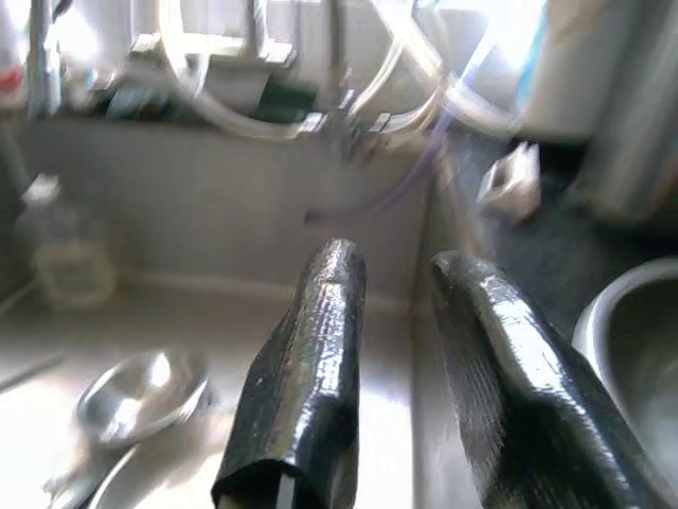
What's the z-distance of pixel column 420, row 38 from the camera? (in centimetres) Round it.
38 centimetres

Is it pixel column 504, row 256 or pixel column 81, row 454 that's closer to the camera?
pixel column 504, row 256

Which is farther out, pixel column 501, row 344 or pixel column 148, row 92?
pixel column 148, row 92

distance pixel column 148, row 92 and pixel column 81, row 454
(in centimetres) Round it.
39 centimetres

